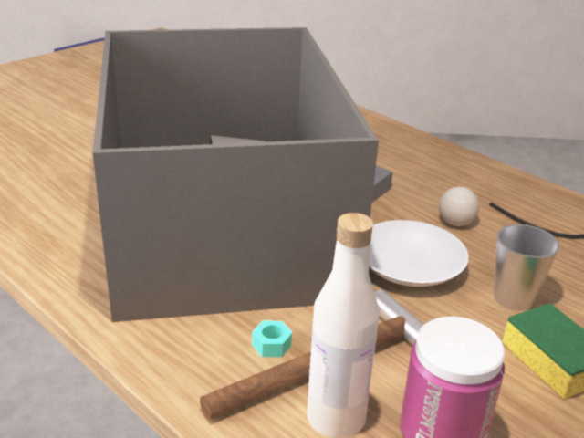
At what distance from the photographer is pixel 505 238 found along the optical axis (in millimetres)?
914

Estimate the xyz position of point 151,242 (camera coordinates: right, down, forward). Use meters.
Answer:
(-0.154, 0.026, 0.813)

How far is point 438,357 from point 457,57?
2802 millimetres

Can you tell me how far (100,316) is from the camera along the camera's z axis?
87.0 centimetres

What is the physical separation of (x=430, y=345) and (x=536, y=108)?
2950 mm

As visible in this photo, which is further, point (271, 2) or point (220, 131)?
point (271, 2)

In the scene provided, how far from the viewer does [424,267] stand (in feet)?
3.19

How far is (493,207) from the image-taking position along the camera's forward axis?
1.12 meters

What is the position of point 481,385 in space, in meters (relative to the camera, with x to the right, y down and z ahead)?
(0.168, 0.148, 0.655)

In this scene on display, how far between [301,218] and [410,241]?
24.0 centimetres

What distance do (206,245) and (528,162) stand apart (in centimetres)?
266.8

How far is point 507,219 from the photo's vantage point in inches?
43.12

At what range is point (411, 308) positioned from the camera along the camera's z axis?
904mm

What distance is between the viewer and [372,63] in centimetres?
328.7

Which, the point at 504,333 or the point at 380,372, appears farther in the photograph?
the point at 504,333

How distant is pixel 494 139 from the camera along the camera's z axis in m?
3.42

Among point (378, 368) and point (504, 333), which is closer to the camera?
point (378, 368)
